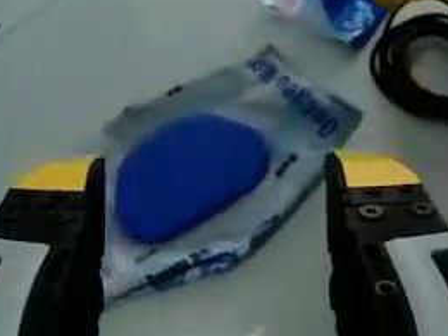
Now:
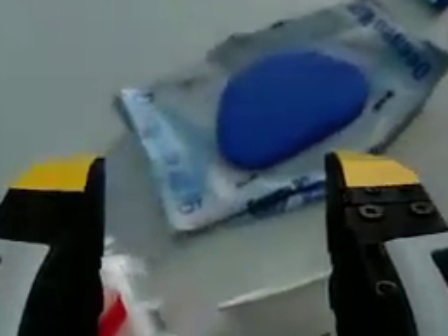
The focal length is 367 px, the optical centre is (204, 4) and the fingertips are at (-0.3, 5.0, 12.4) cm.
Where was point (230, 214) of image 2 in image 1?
[130, 288]
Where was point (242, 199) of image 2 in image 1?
[140, 273]
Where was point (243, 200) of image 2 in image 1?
[142, 275]
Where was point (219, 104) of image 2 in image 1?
[116, 180]
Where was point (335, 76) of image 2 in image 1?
[233, 142]
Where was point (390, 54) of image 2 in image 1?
[293, 112]
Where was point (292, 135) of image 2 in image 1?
[190, 207]
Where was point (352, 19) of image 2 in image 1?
[253, 77]
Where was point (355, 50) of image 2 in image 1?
[256, 111]
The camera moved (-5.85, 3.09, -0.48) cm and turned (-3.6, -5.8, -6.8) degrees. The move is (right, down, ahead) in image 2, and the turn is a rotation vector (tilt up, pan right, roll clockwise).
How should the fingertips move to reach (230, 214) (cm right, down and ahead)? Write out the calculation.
Match in image 1: (130, 288)
Lens distortion: too large to triangulate
Depth: about 18.2 cm
Right of the camera: about 1.4 cm
Down from the camera: about 11.9 cm
From the fingertips = (right, down, depth) - fingertips = (1.4, 11.9, 18.2) - (-0.3, 5.0, 12.4) = (1.7, 6.9, 5.8) cm
Between the fingers? no
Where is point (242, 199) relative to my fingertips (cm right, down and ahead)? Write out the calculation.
Match in image 1: (140, 273)
Lens distortion: too large to triangulate
Depth: about 18.9 cm
Right of the camera: about 2.2 cm
Down from the camera: about 11.2 cm
From the fingertips = (right, down, depth) - fingertips = (2.2, 11.2, 18.9) - (-0.3, 5.0, 12.4) = (2.5, 6.2, 6.5) cm
Between the fingers? no
